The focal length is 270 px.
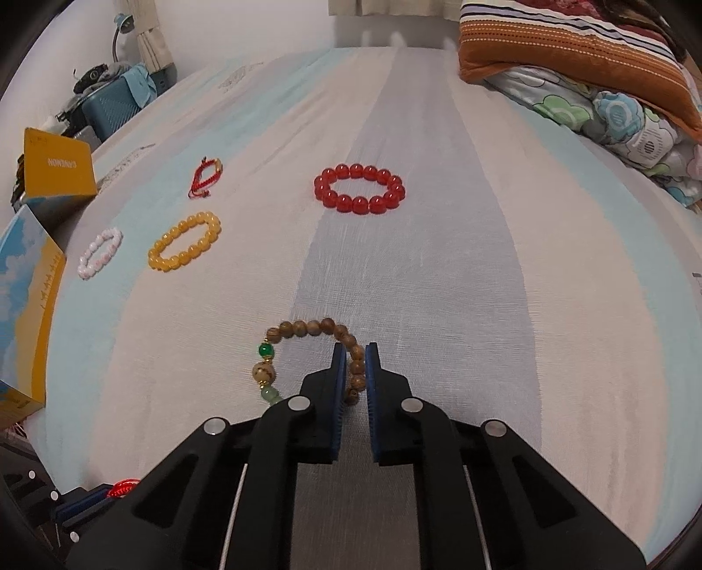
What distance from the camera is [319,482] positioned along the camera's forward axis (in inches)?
4.12

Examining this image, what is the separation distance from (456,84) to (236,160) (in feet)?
1.803

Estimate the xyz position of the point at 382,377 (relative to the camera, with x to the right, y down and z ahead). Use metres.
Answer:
(0.009, 0.034, 0.096)

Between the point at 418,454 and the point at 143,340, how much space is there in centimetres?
19.2

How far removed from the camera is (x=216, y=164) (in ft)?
0.917

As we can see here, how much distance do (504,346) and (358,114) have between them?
379 millimetres

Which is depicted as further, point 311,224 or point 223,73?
point 223,73

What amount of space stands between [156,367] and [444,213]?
0.242 metres

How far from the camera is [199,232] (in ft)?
0.671

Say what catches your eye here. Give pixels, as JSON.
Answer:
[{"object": "pillow", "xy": [571, 48]}]

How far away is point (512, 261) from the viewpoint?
17.3 centimetres

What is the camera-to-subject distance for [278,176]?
0.811ft

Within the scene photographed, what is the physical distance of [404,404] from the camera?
0.258 ft

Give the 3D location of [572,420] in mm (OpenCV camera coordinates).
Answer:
(126, 79, 107)

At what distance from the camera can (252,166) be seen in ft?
0.874

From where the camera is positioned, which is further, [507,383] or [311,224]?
[311,224]

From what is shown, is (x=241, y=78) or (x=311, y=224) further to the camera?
(x=241, y=78)

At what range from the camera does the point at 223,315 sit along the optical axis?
0.519 ft
